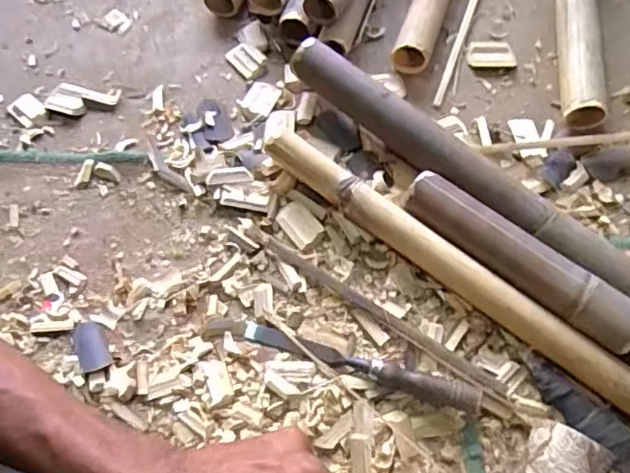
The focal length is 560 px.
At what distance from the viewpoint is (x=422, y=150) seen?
671 millimetres

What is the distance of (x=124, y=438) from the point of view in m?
0.324

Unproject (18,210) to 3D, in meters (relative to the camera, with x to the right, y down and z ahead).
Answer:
(-0.357, -0.032, 0.650)

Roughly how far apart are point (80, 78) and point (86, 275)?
0.287 metres

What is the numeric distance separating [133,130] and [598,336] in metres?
0.579

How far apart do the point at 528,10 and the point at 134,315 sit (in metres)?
0.701

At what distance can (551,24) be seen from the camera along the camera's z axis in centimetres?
82.6

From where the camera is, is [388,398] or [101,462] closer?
[101,462]

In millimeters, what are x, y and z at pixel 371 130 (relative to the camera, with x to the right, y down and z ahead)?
(69, -133, 705)

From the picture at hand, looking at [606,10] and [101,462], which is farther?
[606,10]

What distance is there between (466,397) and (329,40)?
0.458 meters

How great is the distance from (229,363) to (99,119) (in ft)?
1.209

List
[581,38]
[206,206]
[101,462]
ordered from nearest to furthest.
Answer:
[101,462] → [206,206] → [581,38]

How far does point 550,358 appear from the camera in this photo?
59.1 centimetres

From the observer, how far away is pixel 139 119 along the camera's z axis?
0.720 m

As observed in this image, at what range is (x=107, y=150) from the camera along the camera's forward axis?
2.294 feet

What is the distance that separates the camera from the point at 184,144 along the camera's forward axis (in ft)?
2.309

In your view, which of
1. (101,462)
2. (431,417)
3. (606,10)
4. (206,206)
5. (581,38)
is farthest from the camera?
(606,10)

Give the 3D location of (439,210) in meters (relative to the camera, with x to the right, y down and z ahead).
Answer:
(0.134, -0.030, 0.626)

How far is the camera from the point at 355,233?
2.177 ft

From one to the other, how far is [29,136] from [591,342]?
0.688 m

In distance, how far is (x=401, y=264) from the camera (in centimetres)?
64.9
